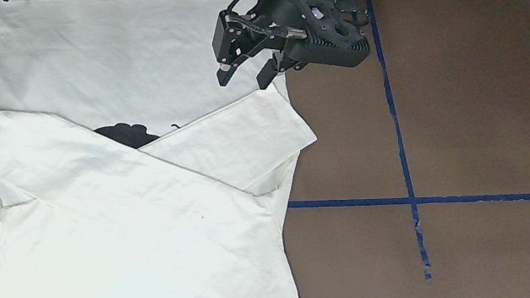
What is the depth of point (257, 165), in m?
0.869
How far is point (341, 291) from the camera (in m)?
0.800
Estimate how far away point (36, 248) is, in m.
0.792
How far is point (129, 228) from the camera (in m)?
0.818
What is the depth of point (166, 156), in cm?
86.5
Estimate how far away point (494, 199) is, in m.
0.868
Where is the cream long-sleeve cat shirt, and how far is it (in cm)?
(133, 228), 81.6 cm
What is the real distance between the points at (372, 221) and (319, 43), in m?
0.392
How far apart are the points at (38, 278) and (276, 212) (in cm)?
34.0
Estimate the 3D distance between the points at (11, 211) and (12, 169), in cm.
6.6
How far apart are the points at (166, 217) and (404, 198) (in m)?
0.352
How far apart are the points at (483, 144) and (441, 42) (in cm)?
18.6
